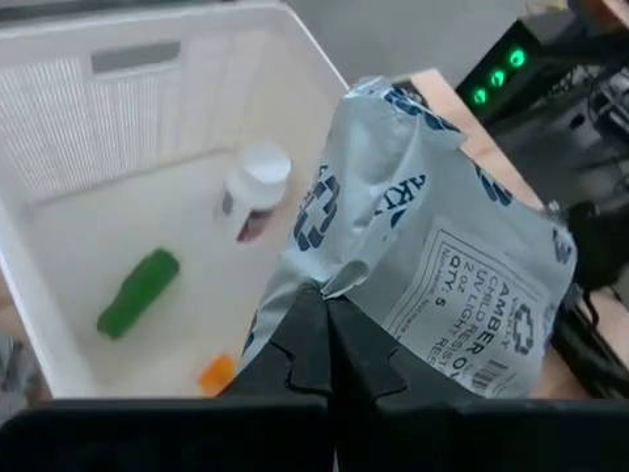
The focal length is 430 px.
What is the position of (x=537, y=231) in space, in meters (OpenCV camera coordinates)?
(0.071, -0.001, 0.139)

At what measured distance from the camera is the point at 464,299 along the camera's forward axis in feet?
0.406

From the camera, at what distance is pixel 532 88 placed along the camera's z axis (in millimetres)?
2320

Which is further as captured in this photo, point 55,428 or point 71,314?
point 71,314

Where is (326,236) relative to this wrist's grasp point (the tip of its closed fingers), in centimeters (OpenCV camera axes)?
(0.0, -2.0, 0.4)

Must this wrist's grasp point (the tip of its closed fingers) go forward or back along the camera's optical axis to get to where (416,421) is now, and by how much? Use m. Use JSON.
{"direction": "back", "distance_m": 0.060}

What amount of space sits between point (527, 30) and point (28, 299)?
2315 millimetres

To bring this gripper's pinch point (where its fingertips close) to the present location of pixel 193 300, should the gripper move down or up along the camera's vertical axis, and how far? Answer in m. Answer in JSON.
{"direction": "down", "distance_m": 0.052}

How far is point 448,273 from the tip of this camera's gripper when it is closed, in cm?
3.7

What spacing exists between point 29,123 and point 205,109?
178 millimetres

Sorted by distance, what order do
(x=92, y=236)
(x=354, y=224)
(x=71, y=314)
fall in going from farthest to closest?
(x=92, y=236) → (x=71, y=314) → (x=354, y=224)

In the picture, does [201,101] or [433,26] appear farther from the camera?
[433,26]

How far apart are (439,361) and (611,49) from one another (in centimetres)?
18.3

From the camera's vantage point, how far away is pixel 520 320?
13.6 centimetres

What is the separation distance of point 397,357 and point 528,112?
2.834 meters

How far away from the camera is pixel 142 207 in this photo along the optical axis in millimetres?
488

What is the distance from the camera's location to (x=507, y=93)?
2206 mm

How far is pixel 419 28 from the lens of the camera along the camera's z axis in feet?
8.327

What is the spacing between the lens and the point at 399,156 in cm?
11.4

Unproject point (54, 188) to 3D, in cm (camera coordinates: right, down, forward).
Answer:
(-28.0, -5.1, 43.8)

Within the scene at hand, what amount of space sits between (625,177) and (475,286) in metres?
3.021

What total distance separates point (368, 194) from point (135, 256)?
0.411 meters

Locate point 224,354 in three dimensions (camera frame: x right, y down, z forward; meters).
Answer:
(-0.097, 0.127, 0.448)

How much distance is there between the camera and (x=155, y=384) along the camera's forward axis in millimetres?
415

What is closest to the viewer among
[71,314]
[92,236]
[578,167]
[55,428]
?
[55,428]

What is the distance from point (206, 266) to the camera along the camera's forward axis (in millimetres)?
487

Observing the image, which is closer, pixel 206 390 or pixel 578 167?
pixel 206 390
